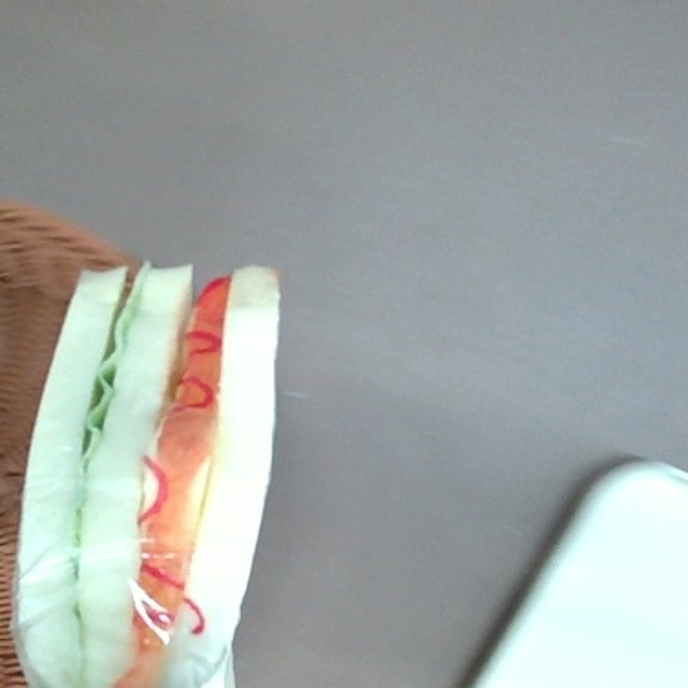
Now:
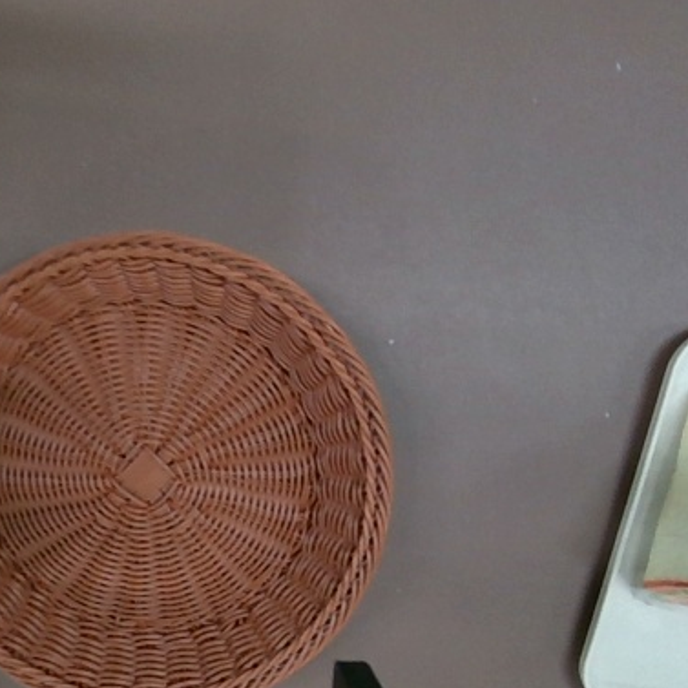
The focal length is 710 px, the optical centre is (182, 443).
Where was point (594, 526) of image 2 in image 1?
[467, 643]
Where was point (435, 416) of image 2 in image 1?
[324, 488]
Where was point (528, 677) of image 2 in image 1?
out of view
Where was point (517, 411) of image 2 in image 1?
[416, 503]
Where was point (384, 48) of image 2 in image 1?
[365, 48]
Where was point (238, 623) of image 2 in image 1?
hidden
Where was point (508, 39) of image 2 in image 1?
[511, 75]
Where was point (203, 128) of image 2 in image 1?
[131, 91]
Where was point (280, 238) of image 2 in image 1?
[194, 245]
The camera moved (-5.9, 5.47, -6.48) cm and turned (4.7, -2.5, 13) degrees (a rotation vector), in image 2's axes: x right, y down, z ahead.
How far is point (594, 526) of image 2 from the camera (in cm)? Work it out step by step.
Same point in image 1: (467, 643)
Lens distortion: small
With the camera's turn undone = (467, 643) rotated by (-4.7, 2.5, -13) degrees = (557, 635)
Shift in y = 635 - 526 = 109 px
Pixels from centre = 635 - 443 = 192 px
Depth = (focal length * move down - pixels from centre * move ahead) / shift = (710 * 5.47 - 192 * (-6.48)) / 109 = (3883.7 - (-1244.16)) / 109 = 5127.86 / 109 = 47.0 cm
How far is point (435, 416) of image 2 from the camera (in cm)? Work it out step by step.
Same point in image 1: (324, 488)
Lens distortion: small
With the camera's turn undone = (324, 488) rotated by (-4.7, 2.5, -13) degrees = (371, 510)
Shift in y = 510 - 416 = 94 px
Pixels from centre = 510 - 443 = 67 px
Depth = (focal length * move down - pixels from centre * move ahead) / shift = (710 * 5.47 - 67 * (-6.48)) / 94 = (3883.7 - (-434.16)) / 94 = 4317.86 / 94 = 45.9 cm
